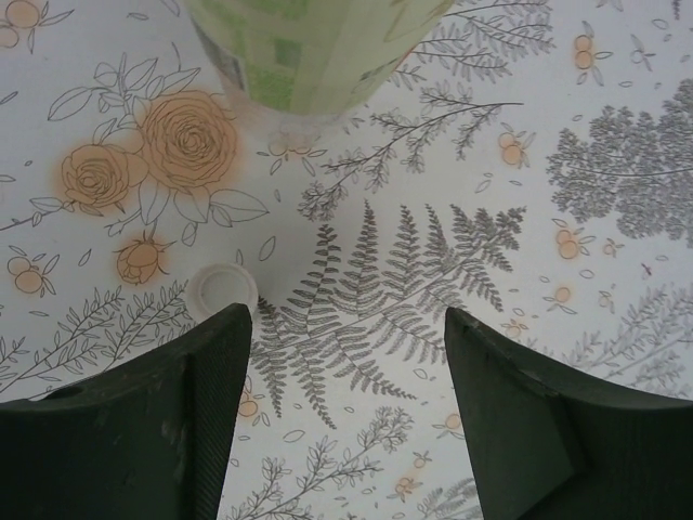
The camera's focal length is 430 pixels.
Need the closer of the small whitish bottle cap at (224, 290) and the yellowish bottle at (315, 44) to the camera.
Between the small whitish bottle cap at (224, 290) and the yellowish bottle at (315, 44), the lens is nearest to the yellowish bottle.
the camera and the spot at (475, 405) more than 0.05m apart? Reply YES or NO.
YES
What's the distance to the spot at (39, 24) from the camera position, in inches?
The distance from the camera to the spot at (39, 24) is 6.6in.
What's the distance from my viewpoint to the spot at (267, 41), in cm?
The spot at (267, 41) appears at a camera distance of 7.3cm.
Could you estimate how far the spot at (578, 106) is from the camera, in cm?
From the lens, the spot at (578, 106) is about 21.6cm away.
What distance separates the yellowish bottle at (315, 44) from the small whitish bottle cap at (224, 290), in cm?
The small whitish bottle cap at (224, 290) lies at a distance from the yellowish bottle at (315, 44) of about 13.9cm.
